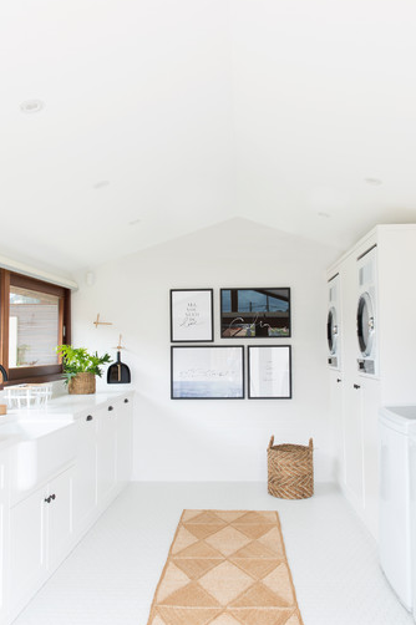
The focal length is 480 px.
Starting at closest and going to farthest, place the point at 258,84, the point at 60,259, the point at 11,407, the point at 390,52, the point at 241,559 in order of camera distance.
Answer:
the point at 390,52, the point at 258,84, the point at 241,559, the point at 11,407, the point at 60,259

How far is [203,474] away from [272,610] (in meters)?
2.26

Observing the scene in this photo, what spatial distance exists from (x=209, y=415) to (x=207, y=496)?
2.51ft

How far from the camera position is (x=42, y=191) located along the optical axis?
9.24 feet

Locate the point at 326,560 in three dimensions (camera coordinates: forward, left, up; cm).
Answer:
(274, -70, -146)

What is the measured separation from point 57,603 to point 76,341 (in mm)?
2695

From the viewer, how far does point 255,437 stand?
14.6 feet

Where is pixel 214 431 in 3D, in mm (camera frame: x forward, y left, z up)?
(4485, -66, -1129)

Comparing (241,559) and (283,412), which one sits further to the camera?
(283,412)

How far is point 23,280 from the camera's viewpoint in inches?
152

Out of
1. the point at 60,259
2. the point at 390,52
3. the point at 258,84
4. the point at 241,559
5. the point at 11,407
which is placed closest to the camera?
the point at 390,52

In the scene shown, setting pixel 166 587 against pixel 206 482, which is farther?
pixel 206 482

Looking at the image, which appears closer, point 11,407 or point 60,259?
point 11,407

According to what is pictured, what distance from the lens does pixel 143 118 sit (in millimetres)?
2460

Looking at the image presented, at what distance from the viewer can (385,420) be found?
2.53 meters

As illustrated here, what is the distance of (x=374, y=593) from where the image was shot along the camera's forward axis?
236cm

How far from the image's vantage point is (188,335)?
14.9ft

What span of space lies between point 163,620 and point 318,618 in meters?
0.72

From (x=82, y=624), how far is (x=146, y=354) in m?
2.66

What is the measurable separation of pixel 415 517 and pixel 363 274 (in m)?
1.65

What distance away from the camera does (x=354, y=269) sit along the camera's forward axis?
3468 mm

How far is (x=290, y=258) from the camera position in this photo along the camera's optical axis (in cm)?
455

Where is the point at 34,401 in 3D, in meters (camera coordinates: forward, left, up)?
(3.73, 1.35, -0.69)
